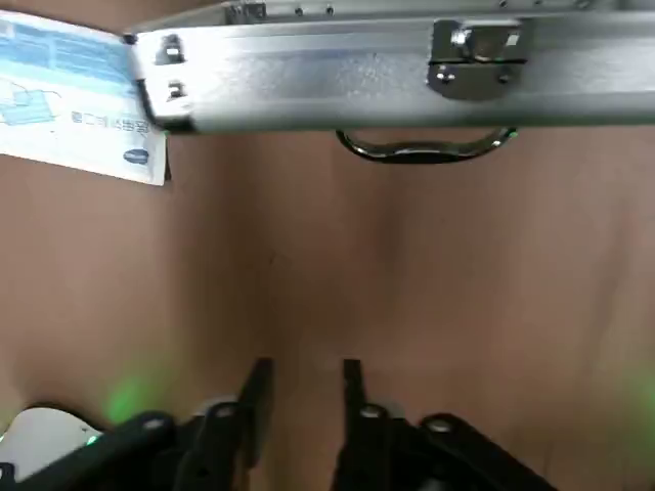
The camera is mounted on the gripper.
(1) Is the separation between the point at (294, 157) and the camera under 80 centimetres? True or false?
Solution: true
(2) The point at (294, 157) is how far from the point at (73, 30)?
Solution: 23.9 centimetres
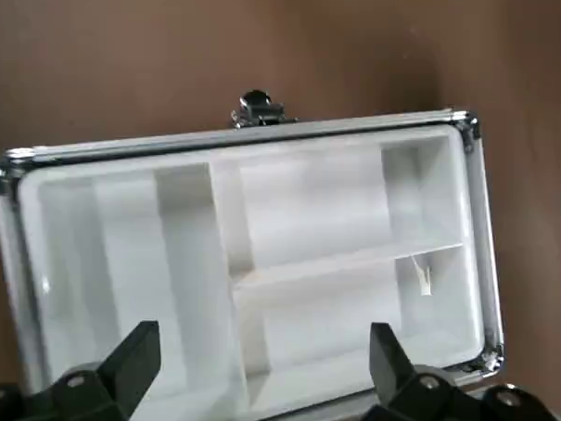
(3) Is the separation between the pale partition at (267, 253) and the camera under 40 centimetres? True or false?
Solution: true
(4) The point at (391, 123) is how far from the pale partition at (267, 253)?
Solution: 10.3 centimetres
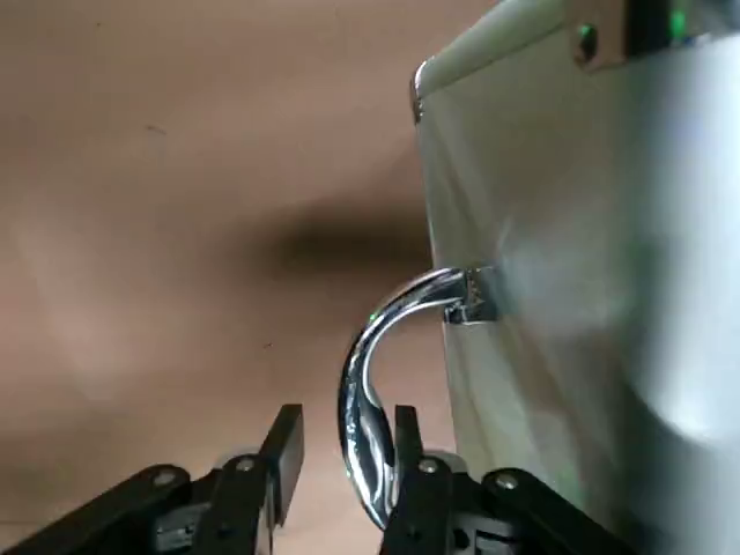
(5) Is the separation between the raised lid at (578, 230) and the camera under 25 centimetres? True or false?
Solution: true
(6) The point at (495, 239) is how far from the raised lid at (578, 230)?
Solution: 4.5 centimetres
